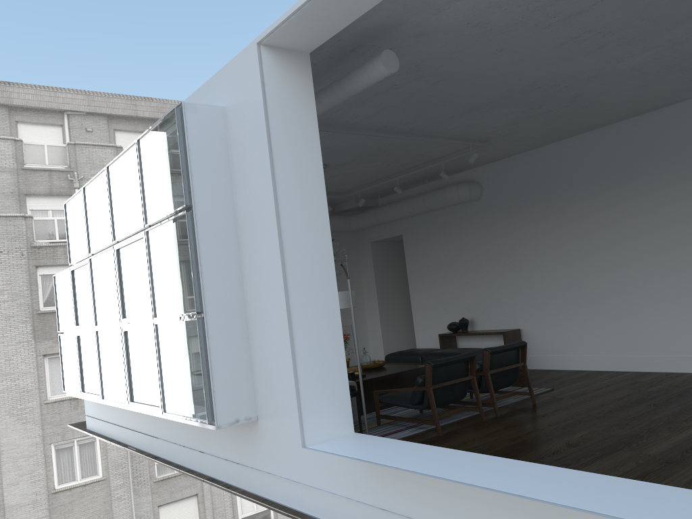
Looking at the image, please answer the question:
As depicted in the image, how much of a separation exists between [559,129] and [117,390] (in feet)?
64.6

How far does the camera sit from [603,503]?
1.99 metres

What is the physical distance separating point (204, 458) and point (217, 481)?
1.10ft

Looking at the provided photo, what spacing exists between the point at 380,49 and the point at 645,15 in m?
2.03

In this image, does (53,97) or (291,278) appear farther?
(53,97)

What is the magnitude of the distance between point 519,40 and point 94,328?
5.17 m

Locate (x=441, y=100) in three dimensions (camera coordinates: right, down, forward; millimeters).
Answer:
(956, -1590, 5989)

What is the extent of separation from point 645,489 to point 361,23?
3293 mm

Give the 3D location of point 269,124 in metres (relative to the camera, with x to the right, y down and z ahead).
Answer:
(-0.43, -0.77, 3.40)

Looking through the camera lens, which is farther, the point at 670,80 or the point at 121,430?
the point at 121,430

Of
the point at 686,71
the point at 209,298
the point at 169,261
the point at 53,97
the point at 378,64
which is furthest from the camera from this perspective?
the point at 169,261

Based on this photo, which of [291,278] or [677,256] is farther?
[677,256]

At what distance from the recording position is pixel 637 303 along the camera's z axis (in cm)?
768

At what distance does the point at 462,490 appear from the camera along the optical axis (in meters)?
2.84

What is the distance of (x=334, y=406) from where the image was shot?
3.42 metres

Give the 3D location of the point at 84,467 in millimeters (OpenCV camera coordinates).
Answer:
(-6086, 4845, 13928)

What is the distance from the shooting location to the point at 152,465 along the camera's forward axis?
14.9 metres

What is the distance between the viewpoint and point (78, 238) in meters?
23.8

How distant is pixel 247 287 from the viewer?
442cm

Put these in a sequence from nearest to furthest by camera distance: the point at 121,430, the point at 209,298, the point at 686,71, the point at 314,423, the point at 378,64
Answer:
1. the point at 314,423
2. the point at 378,64
3. the point at 209,298
4. the point at 686,71
5. the point at 121,430

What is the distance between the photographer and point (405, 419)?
595cm

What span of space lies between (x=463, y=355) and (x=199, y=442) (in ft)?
8.60

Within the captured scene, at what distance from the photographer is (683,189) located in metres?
7.17
